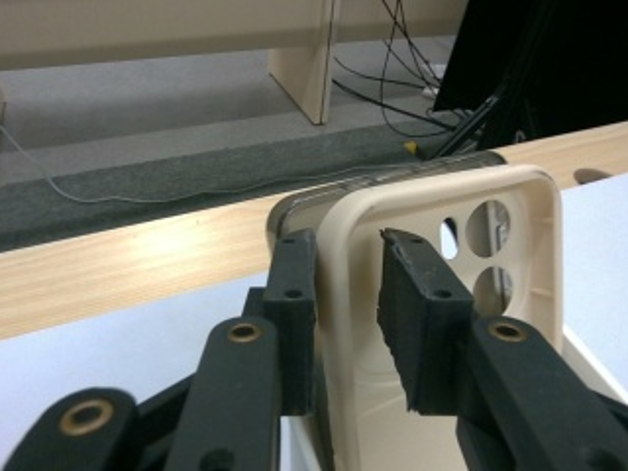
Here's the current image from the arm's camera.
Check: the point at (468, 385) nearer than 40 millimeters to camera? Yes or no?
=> no
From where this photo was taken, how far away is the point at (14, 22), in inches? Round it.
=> 46 inches
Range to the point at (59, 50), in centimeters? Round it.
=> 124 centimeters
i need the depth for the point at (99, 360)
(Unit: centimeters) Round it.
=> 23 centimeters
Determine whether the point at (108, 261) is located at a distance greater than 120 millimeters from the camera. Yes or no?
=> yes
